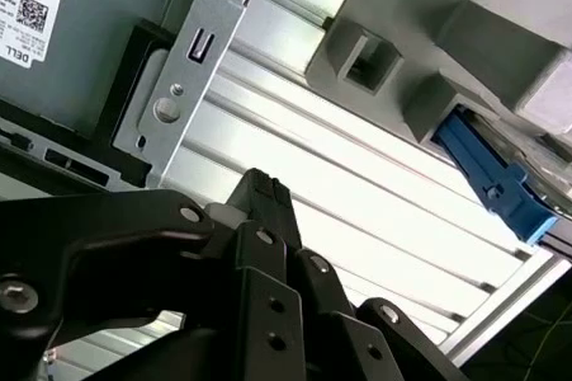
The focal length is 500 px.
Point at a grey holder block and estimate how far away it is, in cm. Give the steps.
Position in the image: (556, 79)
Edges: (499, 99), (538, 35)
Size in pixels = √((538 − 499)² + (99 − 35)²) = 75 px
True size ≈ 3.0 cm
Depth = focal length × true size / size in pixels = 500 × 3.0 / 75 = 20.0 cm
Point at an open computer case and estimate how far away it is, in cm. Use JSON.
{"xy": [193, 55], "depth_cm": 17.4}
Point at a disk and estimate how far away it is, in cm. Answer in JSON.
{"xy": [495, 183], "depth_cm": 24.4}
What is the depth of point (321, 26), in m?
0.327
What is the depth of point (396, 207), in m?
0.397
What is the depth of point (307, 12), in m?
0.323
